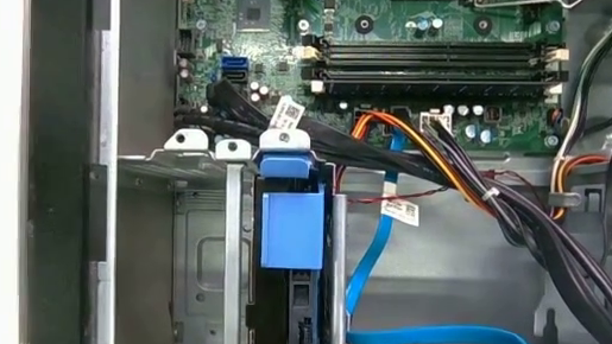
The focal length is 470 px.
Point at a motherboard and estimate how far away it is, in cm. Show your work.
Position in the image: (351, 16)
Edges: (180, 24), (562, 36)
Size in pixels = √((562 - 180)² + (36 - 24)²) = 382 px
True size ≈ 24.3 cm
Depth = focal length × true size / size in pixels = 470 × 24.3 / 382 = 29.9 cm
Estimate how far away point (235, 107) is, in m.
0.25
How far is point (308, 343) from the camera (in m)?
0.17
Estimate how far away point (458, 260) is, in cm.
31.6
